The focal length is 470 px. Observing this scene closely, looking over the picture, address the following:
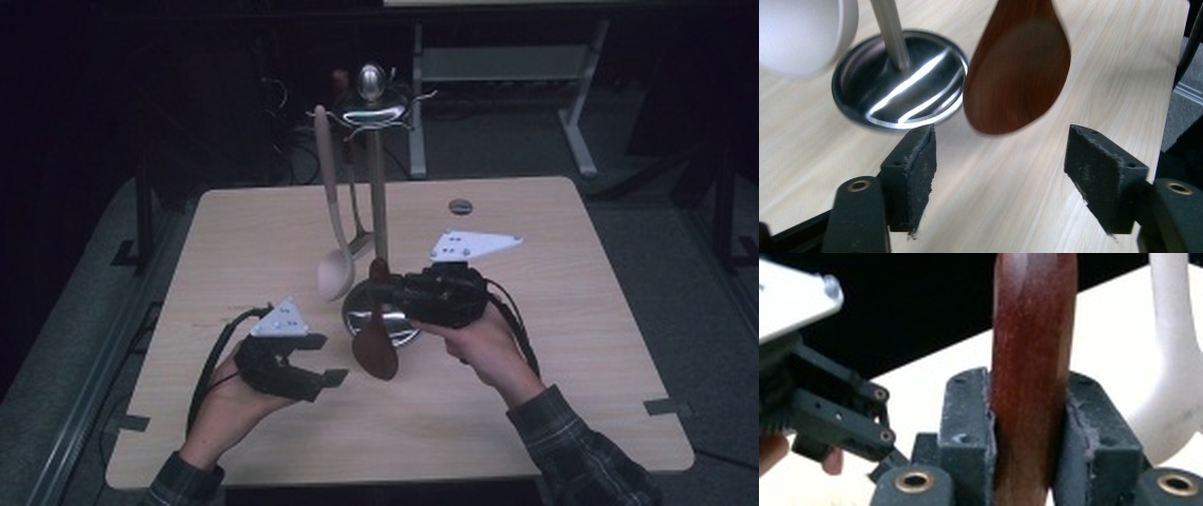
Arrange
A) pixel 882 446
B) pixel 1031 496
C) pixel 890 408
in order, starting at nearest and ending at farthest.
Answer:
1. pixel 1031 496
2. pixel 882 446
3. pixel 890 408

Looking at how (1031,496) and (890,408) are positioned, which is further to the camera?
(890,408)

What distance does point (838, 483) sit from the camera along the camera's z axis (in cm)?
39.3

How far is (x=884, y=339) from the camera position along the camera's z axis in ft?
3.774

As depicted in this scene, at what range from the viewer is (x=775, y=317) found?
6.78 inches

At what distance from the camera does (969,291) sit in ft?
3.895

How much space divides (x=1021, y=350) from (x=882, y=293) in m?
1.056

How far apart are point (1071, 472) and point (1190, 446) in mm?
316

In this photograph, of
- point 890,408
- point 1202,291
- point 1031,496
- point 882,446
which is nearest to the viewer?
point 1031,496

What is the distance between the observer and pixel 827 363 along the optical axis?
0.742 ft

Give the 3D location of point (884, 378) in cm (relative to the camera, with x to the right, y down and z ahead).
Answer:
(-10.4, -0.1, 50.7)

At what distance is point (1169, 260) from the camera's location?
16.5cm

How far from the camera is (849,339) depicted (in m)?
1.113

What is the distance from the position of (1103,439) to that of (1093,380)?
0.028 metres

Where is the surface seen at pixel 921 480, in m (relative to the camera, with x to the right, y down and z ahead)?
(-0.009, 0.015, 0.073)

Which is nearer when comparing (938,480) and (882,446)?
(938,480)

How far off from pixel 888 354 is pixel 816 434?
975mm

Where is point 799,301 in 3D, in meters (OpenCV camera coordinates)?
(-0.069, -0.029, 0.178)

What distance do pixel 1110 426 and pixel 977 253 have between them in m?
1.113

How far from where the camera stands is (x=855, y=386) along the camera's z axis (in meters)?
0.229

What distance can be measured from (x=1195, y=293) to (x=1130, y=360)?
0.507 feet

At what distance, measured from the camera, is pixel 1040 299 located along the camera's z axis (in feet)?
0.257

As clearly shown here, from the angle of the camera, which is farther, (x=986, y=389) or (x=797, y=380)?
(x=797, y=380)
